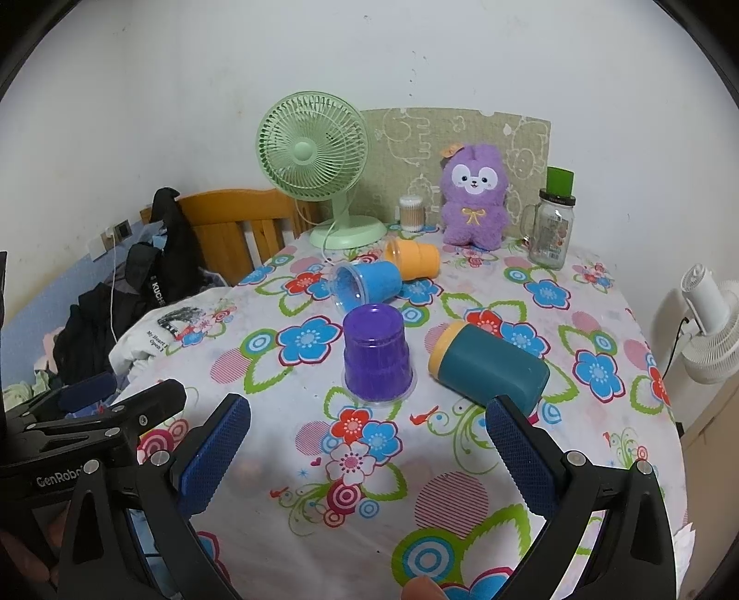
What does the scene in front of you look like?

A table with a bright floral cloth stands against a pale wall, with several colorful cup-like containers on it. A green fan, a purple plush toy and a jar are toward the back. Your gripper's two fingers reach in from the bottom of the view.

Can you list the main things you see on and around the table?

I see a green fan, a purple plush toy, a jar with a green lid, blue, orange, purple and teal cup-like containers, a small white fan, a wooden chair back and some dark clothing.

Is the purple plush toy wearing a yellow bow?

Yes, there is a yellow bow on the front of the plush toy.

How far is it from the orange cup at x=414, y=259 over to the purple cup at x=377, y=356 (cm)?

21.3

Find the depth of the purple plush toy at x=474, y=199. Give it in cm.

48.0

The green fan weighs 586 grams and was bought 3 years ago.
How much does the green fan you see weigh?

586 grams

